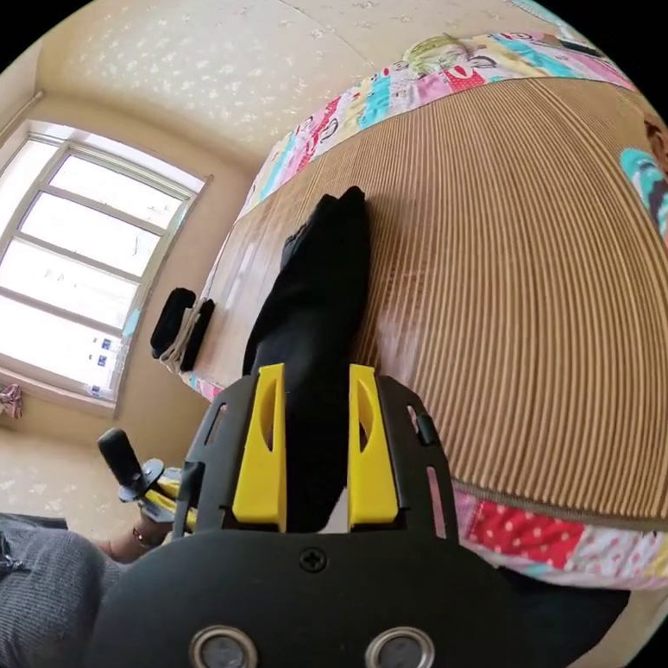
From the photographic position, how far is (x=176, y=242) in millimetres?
1496

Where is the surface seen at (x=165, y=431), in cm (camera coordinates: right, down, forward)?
(-128.5, 70.7, 143.2)

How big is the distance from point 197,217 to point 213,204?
16.4 centimetres

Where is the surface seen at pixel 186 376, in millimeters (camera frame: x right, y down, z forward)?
(-693, 183, 984)

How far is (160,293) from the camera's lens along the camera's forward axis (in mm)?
1450

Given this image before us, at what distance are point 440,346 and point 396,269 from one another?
14.1 cm

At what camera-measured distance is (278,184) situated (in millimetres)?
1004

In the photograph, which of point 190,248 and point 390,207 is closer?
point 390,207

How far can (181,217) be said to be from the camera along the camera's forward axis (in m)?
1.54

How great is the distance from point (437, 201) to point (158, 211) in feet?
6.96

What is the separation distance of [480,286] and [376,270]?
16.6 cm

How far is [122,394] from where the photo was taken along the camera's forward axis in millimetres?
1264

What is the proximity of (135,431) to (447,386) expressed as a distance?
202.2 centimetres

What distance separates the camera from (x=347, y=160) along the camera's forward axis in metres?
0.60

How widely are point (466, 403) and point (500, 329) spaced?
86 mm

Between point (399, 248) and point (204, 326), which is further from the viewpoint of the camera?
point (204, 326)

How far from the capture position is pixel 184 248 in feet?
5.02

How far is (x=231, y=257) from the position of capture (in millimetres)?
1063

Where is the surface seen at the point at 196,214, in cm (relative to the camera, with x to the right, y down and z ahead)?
(-101.8, -96.0, 156.1)

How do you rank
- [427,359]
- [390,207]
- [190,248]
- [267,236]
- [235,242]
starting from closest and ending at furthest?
[427,359] → [390,207] → [267,236] → [235,242] → [190,248]

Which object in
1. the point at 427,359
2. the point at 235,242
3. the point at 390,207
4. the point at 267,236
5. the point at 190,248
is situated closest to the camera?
the point at 427,359

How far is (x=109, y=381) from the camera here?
1242 millimetres

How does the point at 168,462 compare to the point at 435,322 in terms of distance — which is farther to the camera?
the point at 168,462
